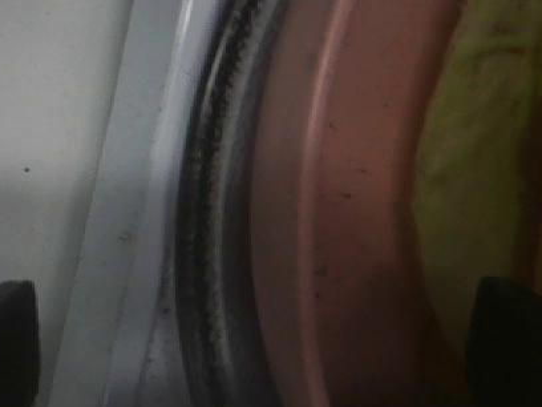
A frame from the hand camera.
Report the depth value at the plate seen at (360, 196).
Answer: Relative to the camera, the plate seen at (360, 196) sits at a depth of 15.7 centimetres.
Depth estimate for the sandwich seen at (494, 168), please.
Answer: The distance between the lens and the sandwich seen at (494, 168) is 15.6 centimetres.
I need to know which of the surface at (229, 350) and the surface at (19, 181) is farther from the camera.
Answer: Of the surface at (229, 350) and the surface at (19, 181), the one farther from the camera is the surface at (19, 181).
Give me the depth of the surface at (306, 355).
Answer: Relative to the camera, the surface at (306, 355) sits at a depth of 11.3 centimetres.
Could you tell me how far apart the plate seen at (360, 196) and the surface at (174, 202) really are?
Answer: Between the plate seen at (360, 196) and the surface at (174, 202), the distance is 4.5 centimetres.
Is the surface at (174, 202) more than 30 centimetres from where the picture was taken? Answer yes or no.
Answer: No
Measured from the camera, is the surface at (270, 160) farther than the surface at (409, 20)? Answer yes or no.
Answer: No
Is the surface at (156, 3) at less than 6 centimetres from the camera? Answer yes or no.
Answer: No
